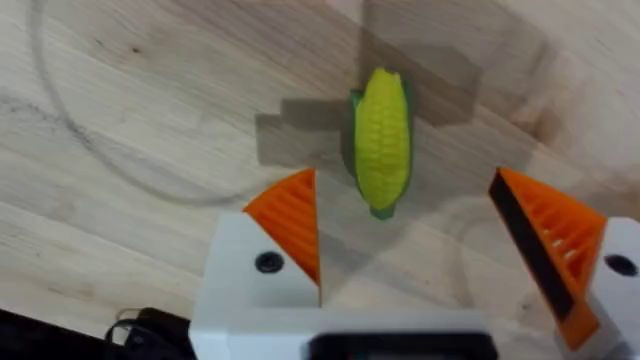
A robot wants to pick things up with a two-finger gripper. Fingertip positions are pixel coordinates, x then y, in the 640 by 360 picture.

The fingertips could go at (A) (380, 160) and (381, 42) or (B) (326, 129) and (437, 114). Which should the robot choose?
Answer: B

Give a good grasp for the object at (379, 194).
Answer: [[335, 150], [422, 144]]

